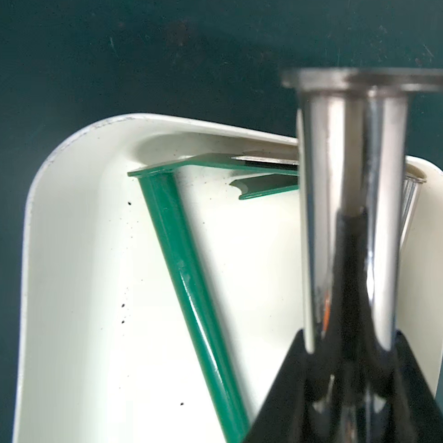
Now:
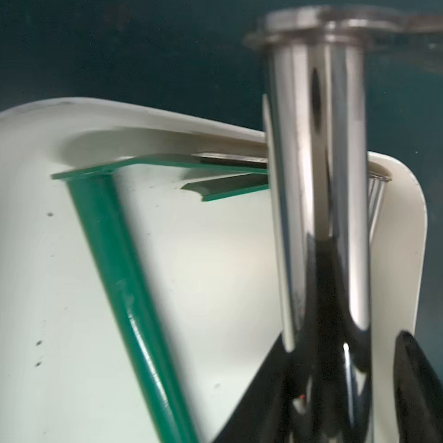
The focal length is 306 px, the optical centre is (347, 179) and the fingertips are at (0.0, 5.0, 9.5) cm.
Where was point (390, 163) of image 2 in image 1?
[425, 166]
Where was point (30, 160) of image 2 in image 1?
[113, 159]
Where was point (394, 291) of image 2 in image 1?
[424, 297]
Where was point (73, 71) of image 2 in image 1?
[140, 84]
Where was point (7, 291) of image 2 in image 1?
[99, 264]
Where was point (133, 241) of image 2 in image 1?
[190, 229]
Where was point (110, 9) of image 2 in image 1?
[173, 29]
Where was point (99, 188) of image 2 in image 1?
[163, 184]
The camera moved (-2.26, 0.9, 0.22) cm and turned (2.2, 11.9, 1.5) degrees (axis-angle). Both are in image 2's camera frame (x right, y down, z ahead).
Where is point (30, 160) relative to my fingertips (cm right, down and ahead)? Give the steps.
Same point in image 1: (113, 159)
Lens distortion: small
Without the rotation = (113, 159) rotated by (-2.2, -11.9, -1.5) degrees = (-9, 176)
Disparity in x = -9 - 30 = -39 px
Pixels from centre = -9 - 347 = -356 px
Depth = (focal length * move right - pixels from centre * move ahead) / disparity = (306 * (-2.26) - (-356) * 0.22) / (-39) = (-691.56 - (-78.32)) / (-39) = -613.24 / (-39) = 15.7 cm
Right of the camera: about -16.4 cm
Down from the camera: about -0.9 cm
Offset = (right, down, depth) - fingertips = (-16.4, -0.9, 15.7) - (0.0, 5.0, 9.5) = (-16.4, -5.9, 6.2) cm
Between the fingers? no
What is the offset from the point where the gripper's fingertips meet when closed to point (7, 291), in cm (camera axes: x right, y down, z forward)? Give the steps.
Same point in image 1: (99, 264)
Lens distortion: small
Without the rotation = (99, 264) rotated by (-2.2, -11.9, -1.5) degrees = (-31, 307)
Disparity in x = -31 - 7 = -38 px
Pixels from centre = -31 - 347 = -378 px
Depth = (focal length * move right - pixels from centre * move ahead) / disparity = (306 * (-2.26) - (-378) * 0.22) / (-38) = (-691.56 - (-83.16)) / (-38) = -608.4 / (-38) = 16.0 cm
Right of the camera: about -17.9 cm
Down from the camera: about 5.5 cm
Offset = (right, down, depth) - fingertips = (-17.9, 5.5, 16.0) - (0.0, 5.0, 9.5) = (-17.9, 0.5, 6.5) cm
Between the fingers? no
